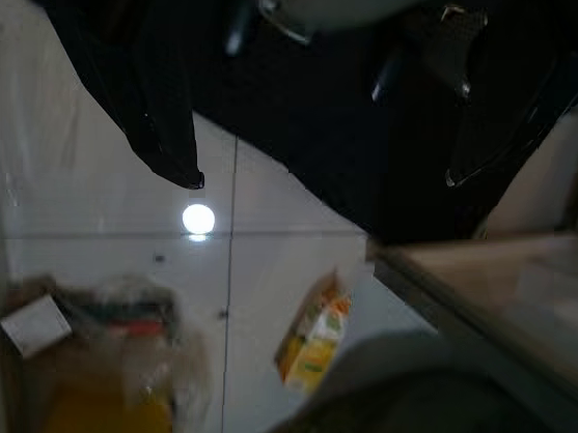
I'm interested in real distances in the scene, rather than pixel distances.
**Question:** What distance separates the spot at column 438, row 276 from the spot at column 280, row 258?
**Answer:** 0.297 m

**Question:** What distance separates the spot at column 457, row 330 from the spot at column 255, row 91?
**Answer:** 0.504 m

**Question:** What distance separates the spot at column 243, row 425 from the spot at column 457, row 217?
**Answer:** 0.659 m

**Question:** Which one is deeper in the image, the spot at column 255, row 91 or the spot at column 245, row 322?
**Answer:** the spot at column 245, row 322

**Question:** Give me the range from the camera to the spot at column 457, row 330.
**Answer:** 0.630 m

